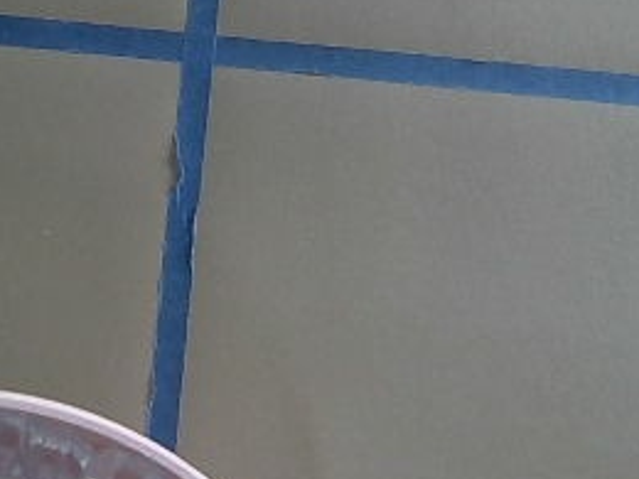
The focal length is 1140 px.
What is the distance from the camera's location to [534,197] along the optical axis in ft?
1.268

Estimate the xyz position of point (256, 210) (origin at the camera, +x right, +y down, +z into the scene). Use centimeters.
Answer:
(-2.0, -0.9, 37.1)

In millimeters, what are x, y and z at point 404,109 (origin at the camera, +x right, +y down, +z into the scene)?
(27, -43, 377)

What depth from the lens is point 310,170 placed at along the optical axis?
37.3 centimetres

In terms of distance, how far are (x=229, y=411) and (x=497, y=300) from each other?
0.094 meters

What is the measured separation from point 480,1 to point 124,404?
17.5 cm

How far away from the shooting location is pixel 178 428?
369 millimetres

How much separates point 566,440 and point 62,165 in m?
0.185

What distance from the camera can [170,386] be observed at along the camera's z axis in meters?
0.368

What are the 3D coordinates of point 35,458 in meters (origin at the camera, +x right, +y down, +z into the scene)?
(-0.079, 0.061, 0.315)

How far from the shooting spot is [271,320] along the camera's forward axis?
373mm

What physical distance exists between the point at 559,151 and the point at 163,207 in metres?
0.131

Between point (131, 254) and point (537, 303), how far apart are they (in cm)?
13.3

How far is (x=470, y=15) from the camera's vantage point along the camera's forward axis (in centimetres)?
37.9

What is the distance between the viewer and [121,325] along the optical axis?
36.5 centimetres

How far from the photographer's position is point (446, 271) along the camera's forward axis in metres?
0.383

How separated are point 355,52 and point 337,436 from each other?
12.4cm

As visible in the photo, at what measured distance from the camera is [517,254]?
0.387m
